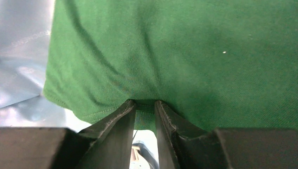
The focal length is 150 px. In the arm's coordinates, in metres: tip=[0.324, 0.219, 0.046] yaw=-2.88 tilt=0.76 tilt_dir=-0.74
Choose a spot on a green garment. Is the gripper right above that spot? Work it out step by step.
Green garment: at (176, 46)
Going straight down, the gripper lands at: (144, 102)
Offset right in the picture ≈ 0.036 m
Offset up in the picture ≈ 0.054 m
Picture right, in the arm's axes = (cos(yaw), sin(yaw)) = (cos(-2.88), sin(-2.88)) = (-0.966, -0.259)
Picture up, in the arm's axes = (-sin(yaw), cos(yaw)) = (0.259, -0.966)
Move = offset right · picture right + offset up · picture up = 0.036 · (-0.966, -0.259) + 0.054 · (0.259, -0.966) = (-0.021, -0.061) m
New position = tip + move = (0.324, 0.219) + (-0.021, -0.061) = (0.303, 0.158) m
Distance to move = √((-0.021)² + (-0.061)²) = 0.065 m
Lined up (within 0.02 m)? 0.065 ≥ 0.02, so no
